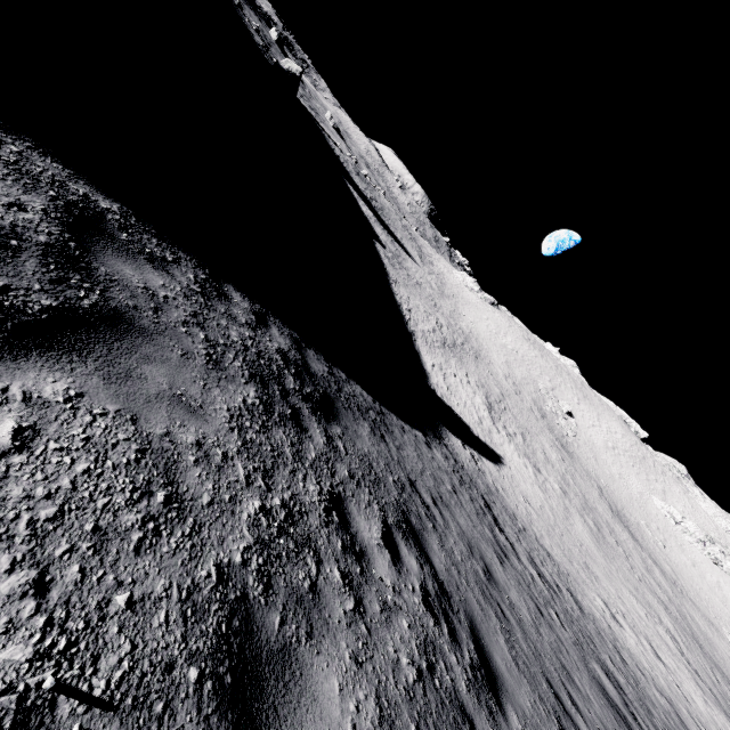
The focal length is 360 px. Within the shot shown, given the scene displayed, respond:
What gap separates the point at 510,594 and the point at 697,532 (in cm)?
6457

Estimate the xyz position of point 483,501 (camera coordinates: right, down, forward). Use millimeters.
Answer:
(5322, 6144, 16453)

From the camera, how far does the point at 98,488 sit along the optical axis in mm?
2016

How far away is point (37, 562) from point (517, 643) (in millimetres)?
7561

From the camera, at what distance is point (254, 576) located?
2535 mm

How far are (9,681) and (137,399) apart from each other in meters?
1.66

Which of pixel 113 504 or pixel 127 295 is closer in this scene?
pixel 113 504

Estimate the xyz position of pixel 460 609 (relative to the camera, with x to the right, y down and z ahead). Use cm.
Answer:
(136, 350, 521)

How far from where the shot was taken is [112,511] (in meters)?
1.99

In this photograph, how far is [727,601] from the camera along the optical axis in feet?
148

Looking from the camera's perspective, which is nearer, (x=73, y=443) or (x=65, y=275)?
(x=73, y=443)

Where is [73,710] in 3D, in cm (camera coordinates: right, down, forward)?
(-112, 133, 140)

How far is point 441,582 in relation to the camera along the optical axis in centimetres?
535

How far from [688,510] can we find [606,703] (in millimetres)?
69910

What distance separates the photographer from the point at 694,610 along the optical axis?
38031 mm

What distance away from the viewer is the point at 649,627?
74.1ft

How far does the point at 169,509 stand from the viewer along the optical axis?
2299 millimetres

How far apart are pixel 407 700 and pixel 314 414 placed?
11.4 ft

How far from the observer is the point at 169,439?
2688 millimetres

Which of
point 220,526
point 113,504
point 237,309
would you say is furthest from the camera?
point 237,309

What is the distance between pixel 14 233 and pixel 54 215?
648 mm

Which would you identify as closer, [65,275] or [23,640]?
[23,640]

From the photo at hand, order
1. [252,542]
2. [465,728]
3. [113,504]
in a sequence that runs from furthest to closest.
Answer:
1. [465,728]
2. [252,542]
3. [113,504]
